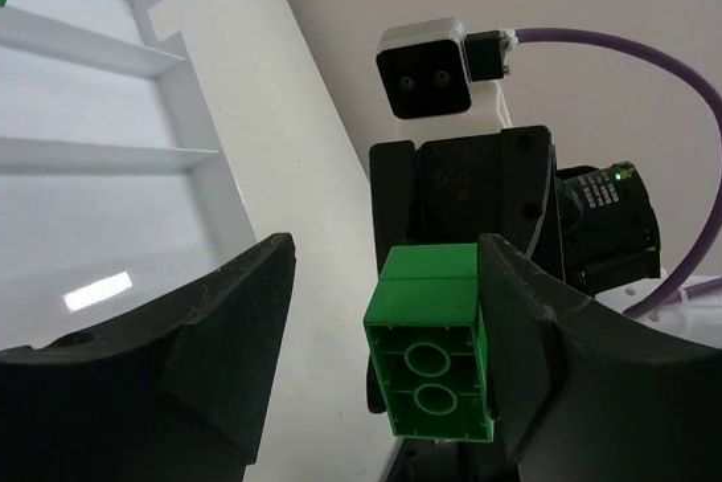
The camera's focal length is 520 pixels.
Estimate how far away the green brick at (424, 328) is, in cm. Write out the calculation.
True size ≈ 5.9 cm
Edges: (417, 246), (434, 438)
Apparent size = √((434 - 417)² + (438 - 246)²) = 193 px
Depth = focal length × true size / apparent size = 520 × 5.9 / 193 = 15.9 cm
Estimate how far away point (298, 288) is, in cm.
48.0
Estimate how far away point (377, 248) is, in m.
0.216
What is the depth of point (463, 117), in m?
0.263
